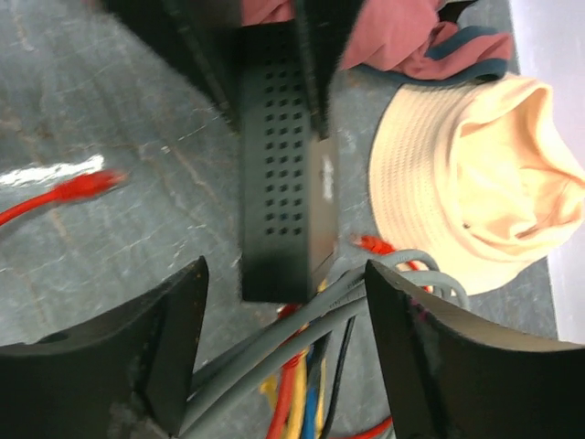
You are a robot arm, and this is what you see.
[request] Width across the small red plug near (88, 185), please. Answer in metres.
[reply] 0.016 metres wide.
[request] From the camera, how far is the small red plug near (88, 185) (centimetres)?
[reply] It's 24.0 centimetres away.
